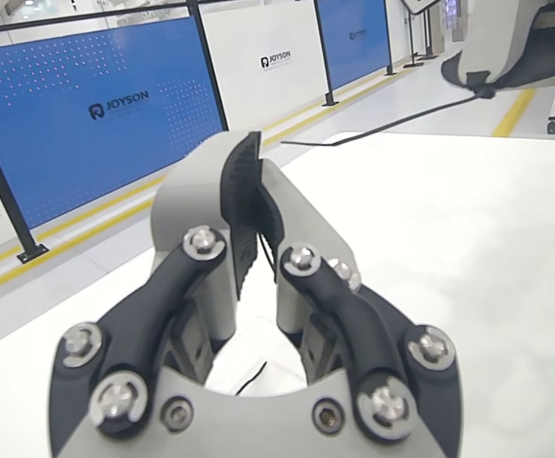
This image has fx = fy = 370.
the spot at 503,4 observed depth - 0.13 m
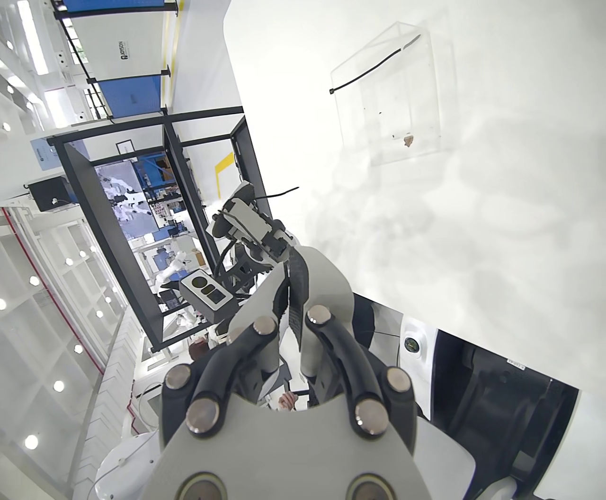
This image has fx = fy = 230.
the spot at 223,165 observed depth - 2.57 m
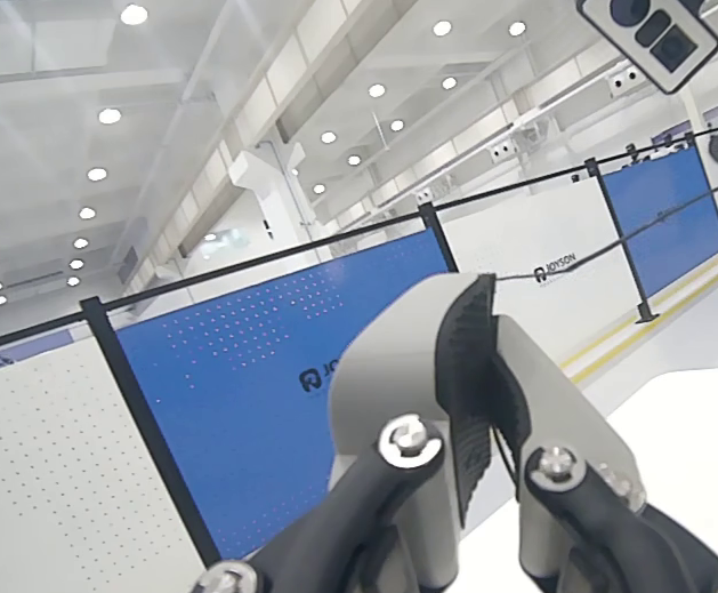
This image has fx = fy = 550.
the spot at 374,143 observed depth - 5.96 m
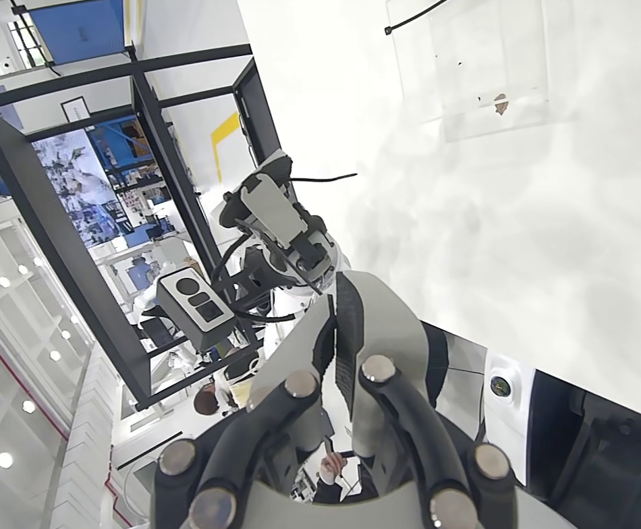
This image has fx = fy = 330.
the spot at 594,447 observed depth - 0.58 m
